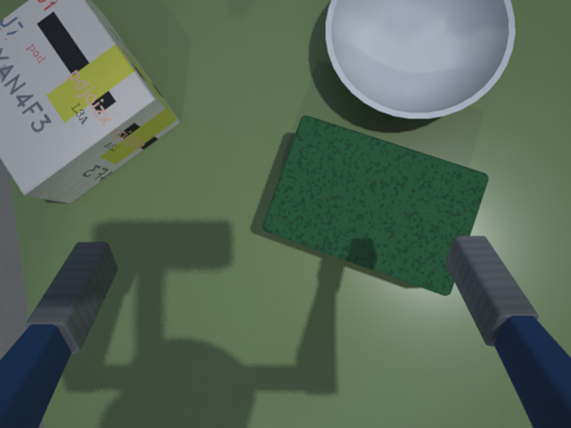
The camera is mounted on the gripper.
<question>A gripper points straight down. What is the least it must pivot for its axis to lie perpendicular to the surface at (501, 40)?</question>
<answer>68 deg</answer>
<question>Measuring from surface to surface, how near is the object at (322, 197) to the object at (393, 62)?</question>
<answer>1.5 cm</answer>
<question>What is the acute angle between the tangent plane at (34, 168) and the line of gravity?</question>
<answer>90 deg</answer>
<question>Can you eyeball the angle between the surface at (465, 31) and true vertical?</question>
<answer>48 deg</answer>
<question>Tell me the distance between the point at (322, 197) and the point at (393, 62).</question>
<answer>9.5 cm</answer>
